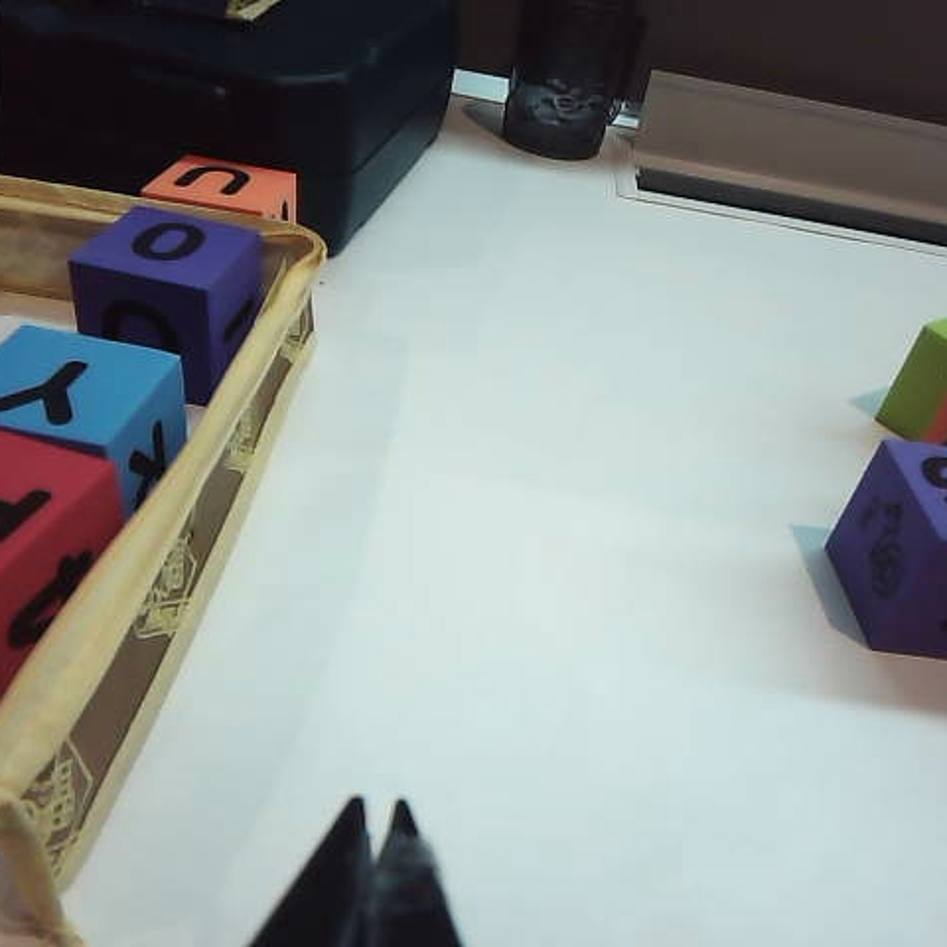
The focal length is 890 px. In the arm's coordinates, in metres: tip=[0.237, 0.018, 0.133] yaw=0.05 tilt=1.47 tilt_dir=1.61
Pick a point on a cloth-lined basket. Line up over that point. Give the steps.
Cloth-lined basket: pixel (291, 298)
Going straight down, the gripper lands: below the image
Error right in the image ~ -0.051 m
Error up in the image ~ 0.247 m
Image right, in the arm's axes = (cos(yaw), sin(yaw)) = (cos(0.05), sin(0.05)) = (0.999, 0.050)
Image up, in the arm's axes = (-sin(yaw), cos(yaw)) = (-0.050, 0.999)
Move = error right * image right + error up * image up = -0.051 * (0.999, 0.050) + 0.247 * (-0.050, 0.999) = (-0.063, 0.244) m
Goal = tip + move = (0.237, 0.018) + (-0.063, 0.244) = (0.174, 0.262) m
Distance to move = sqrt((-0.063)**2 + 0.244**2) = 0.252 m
Already lined up (within 0.02 m)? 0.252 >= 0.02, so no
